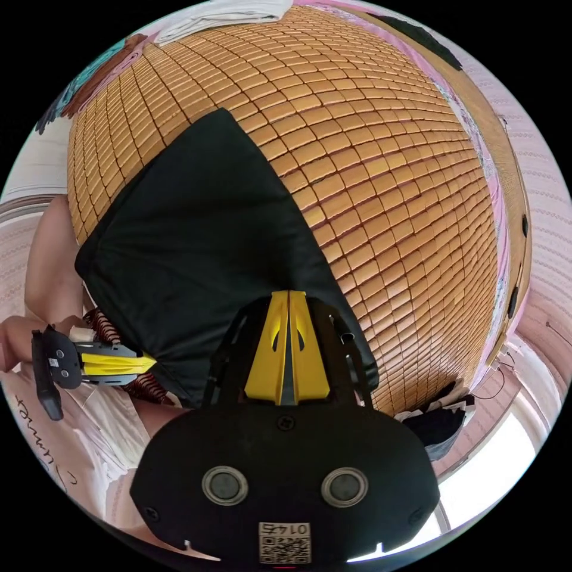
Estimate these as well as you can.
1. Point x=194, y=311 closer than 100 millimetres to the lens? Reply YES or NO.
NO
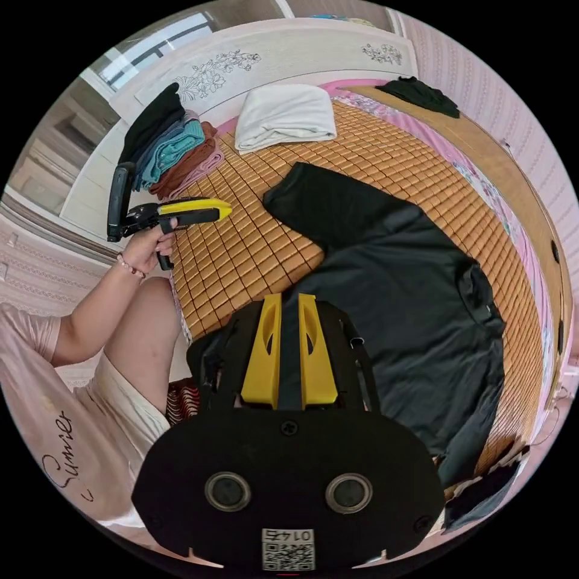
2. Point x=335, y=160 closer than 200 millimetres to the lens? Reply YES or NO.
NO
